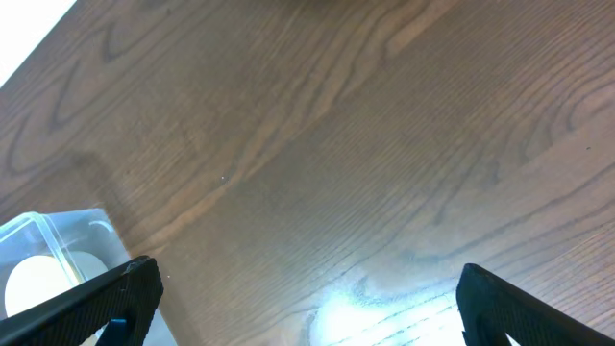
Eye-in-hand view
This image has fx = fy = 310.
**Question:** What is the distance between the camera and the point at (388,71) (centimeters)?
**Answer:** about 34.9 centimeters

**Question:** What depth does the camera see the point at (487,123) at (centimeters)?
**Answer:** about 33.1 centimeters

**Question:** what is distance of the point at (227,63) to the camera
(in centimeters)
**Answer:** about 38.7 centimeters

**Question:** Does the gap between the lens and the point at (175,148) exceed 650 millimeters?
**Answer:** no

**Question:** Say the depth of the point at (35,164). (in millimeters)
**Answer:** about 456 millimeters

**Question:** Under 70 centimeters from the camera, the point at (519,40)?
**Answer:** yes

